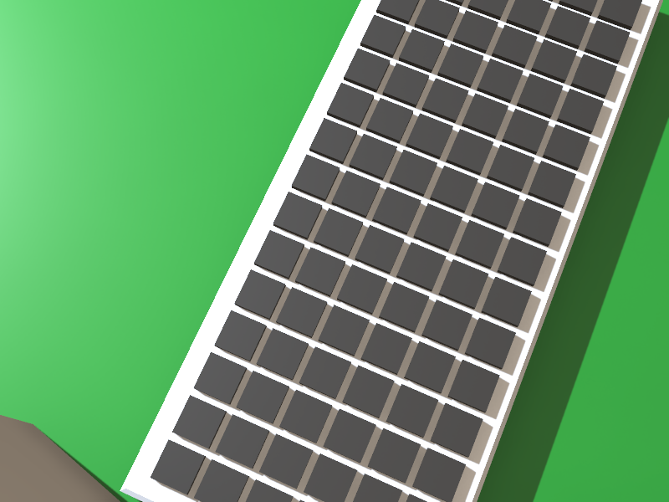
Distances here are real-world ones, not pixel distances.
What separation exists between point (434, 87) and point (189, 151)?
0.115 m

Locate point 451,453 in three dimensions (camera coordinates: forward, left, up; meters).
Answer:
(0.334, -0.046, -0.080)

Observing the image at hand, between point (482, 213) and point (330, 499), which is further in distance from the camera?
point (482, 213)

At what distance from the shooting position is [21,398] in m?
0.355

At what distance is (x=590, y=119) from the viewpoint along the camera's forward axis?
1.225 feet

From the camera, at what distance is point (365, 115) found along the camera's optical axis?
37.6cm

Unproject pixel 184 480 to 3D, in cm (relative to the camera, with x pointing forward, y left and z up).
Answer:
(32.9, 5.8, -8.9)

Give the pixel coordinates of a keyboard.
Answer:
(400, 258)

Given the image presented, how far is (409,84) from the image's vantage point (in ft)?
1.242

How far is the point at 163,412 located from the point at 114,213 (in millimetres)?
95

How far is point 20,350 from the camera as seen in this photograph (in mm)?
361

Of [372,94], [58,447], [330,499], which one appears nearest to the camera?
[330,499]

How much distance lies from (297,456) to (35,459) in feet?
0.319

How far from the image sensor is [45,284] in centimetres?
37.0

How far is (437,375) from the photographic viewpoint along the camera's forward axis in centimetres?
34.0

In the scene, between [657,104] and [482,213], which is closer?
[482,213]

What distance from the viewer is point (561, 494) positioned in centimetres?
34.3

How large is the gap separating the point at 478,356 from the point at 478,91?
0.121m
